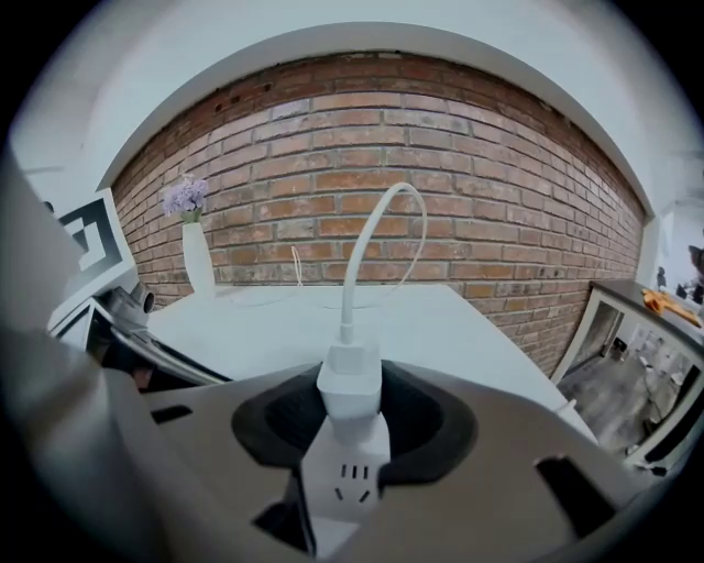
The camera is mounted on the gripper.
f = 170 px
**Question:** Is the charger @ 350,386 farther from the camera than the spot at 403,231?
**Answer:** no

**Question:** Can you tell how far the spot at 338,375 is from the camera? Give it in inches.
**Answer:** 3.4 inches

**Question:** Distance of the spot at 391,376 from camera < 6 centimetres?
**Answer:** no

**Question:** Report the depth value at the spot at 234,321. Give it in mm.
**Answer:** 292 millimetres

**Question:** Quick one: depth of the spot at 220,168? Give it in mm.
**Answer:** 382 millimetres

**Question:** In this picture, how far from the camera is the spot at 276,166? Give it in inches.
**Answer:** 14.9 inches

